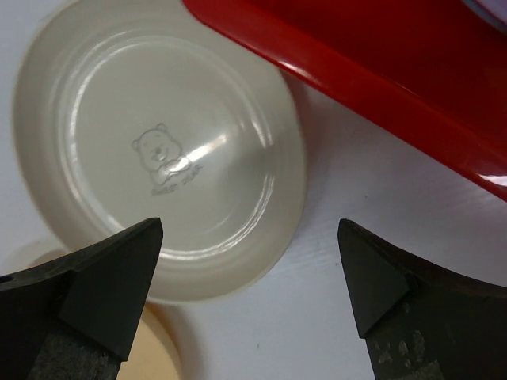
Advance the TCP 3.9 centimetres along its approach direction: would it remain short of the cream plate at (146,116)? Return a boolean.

true

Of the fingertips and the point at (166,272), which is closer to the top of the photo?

the fingertips

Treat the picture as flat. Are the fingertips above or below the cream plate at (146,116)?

below

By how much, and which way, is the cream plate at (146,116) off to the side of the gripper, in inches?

left: 2.9 inches

